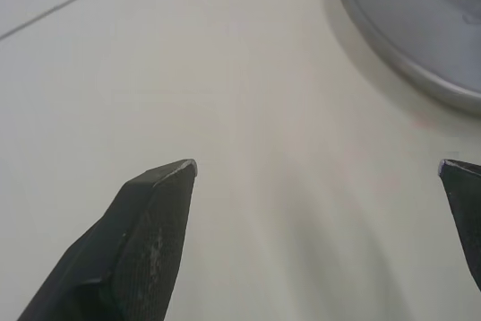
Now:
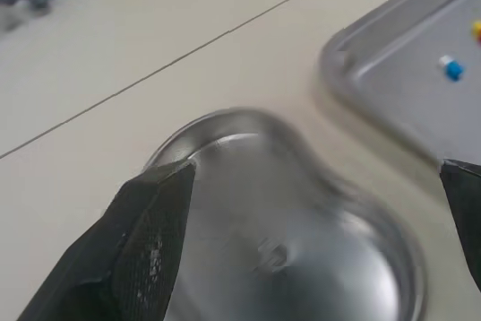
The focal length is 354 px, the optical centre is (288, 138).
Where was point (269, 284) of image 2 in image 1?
[472, 41]
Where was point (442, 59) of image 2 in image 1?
out of view
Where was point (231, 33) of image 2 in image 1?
out of view
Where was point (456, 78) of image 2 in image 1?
out of view
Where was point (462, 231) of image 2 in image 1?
on the gripper
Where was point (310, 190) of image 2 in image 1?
out of view
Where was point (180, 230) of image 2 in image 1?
on the gripper
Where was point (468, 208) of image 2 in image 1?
on the gripper
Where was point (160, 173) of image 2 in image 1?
on the gripper
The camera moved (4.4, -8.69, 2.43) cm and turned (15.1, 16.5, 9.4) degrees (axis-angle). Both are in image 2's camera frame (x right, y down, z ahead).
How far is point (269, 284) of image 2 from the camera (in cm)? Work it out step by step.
Match in image 1: (472, 41)
Lens distortion: small
Without the rotation = (472, 41) rotated by (-15.1, -16.5, -9.4) degrees = (344, 124)
Disparity in y = 124 − 284 = -160 px
Pixels from centre = 124 − 138 = -14 px
Depth = (focal length × move down − pixels from centre × move ahead) ÷ disparity = (354 × (-8.69) − (-14) × 2.43) ÷ (-160) = (-3076.26 − (-34.02)) ÷ (-160) = -3042.24 ÷ (-160) = 19.0 cm
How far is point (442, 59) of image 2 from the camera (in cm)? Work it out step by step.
Match in image 1: out of view, so can't triangulate
Depth ≈ 28.1 cm
